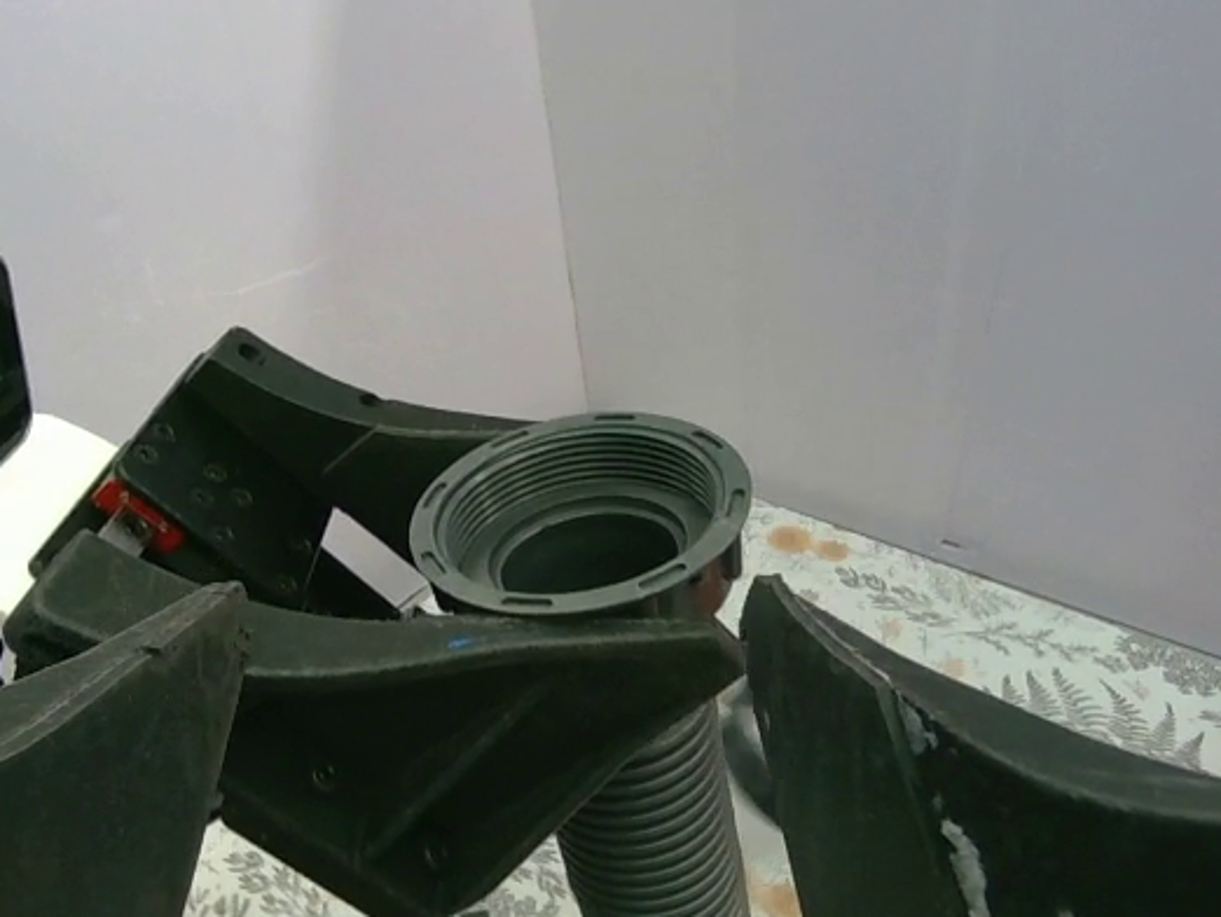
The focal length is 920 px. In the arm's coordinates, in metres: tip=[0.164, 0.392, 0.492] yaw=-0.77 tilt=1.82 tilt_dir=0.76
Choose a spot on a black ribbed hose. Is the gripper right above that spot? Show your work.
Black ribbed hose: at (653, 859)
Where the gripper would land: (516, 701)
Offset right in the image ≈ 0.020 m
Offset up in the image ≈ 0.010 m, ignoring height (the point only appears below the landing spot because of the viewpoint)
Image right, in the arm's axes = (cos(yaw), sin(yaw)) = (cos(-0.77), sin(-0.77)) = (0.718, -0.696)
Image up, in the arm's axes = (-sin(yaw), cos(yaw)) = (0.696, 0.718)
Move = offset right × image right + offset up × image up = 0.020 × (0.718, -0.696) + 0.010 × (0.696, 0.718) = (0.021, -0.007) m
Goal = tip + move = (0.164, 0.392) + (0.021, -0.007) = (0.185, 0.385) m
Length of the move = √(0.021² + (-0.007)²) = 0.022 m
Lined up (within 0.02 m)? 0.022 ≥ 0.02, so no
